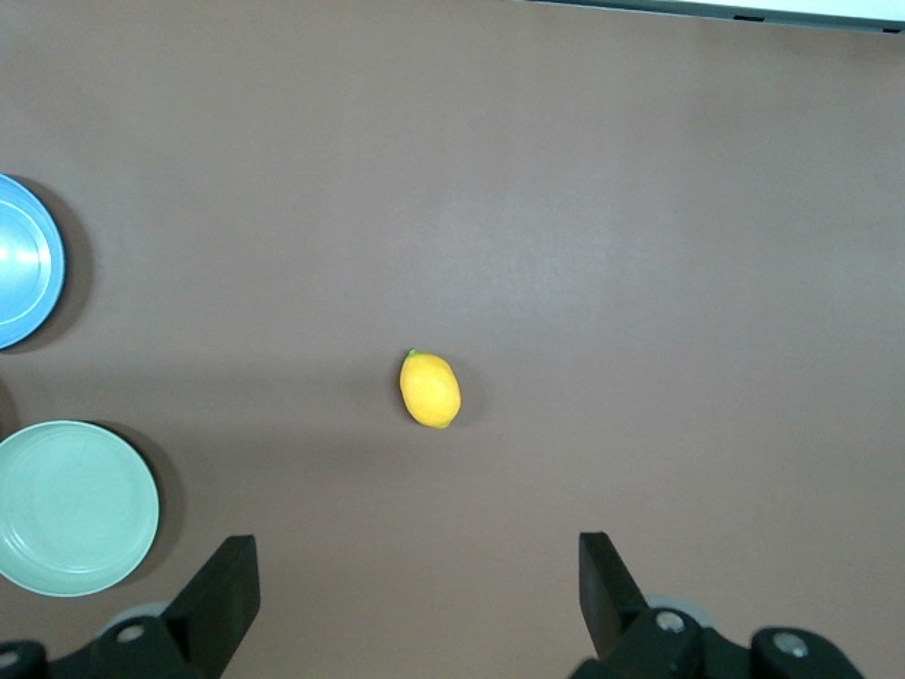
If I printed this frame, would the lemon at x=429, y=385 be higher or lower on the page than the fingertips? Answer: higher
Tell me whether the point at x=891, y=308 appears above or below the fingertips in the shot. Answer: above
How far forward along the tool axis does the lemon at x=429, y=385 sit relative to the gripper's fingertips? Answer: 41.1 cm
